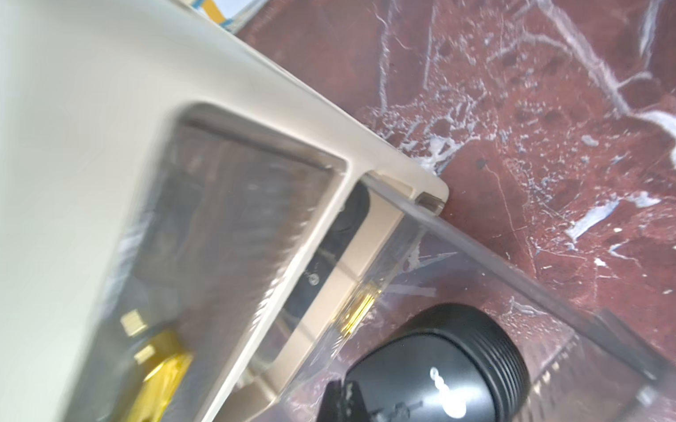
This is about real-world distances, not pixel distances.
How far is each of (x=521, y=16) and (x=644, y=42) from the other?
77mm

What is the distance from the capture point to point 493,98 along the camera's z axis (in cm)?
23.7

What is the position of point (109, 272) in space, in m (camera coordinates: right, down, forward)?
(-0.053, 0.013, 0.068)

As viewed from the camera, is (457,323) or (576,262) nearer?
(457,323)

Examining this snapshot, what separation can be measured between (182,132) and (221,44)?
1.9cm

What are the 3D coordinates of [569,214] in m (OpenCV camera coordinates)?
(0.160, 0.003, 0.206)

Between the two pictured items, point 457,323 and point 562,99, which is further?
point 562,99

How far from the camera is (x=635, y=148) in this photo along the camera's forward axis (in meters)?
0.19

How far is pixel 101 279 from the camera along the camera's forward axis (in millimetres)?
68

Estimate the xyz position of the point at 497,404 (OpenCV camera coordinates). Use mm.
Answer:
(69, 78, 125)

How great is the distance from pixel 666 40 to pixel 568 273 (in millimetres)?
146

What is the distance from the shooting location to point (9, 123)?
1.75 inches

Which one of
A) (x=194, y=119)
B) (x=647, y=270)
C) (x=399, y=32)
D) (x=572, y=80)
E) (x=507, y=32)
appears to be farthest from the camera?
(x=399, y=32)

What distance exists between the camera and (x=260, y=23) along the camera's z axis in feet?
1.27

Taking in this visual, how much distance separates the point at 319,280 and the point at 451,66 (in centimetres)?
19.8

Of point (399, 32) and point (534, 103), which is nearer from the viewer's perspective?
point (534, 103)

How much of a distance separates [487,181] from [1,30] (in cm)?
25.3

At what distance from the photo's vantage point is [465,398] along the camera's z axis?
128mm

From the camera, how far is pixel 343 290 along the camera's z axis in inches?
7.75

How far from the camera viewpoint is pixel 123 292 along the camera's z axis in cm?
7.4

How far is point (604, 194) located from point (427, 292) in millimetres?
137

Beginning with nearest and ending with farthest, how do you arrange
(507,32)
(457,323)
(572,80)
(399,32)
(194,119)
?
1. (194,119)
2. (457,323)
3. (572,80)
4. (507,32)
5. (399,32)

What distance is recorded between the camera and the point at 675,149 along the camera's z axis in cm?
18.1
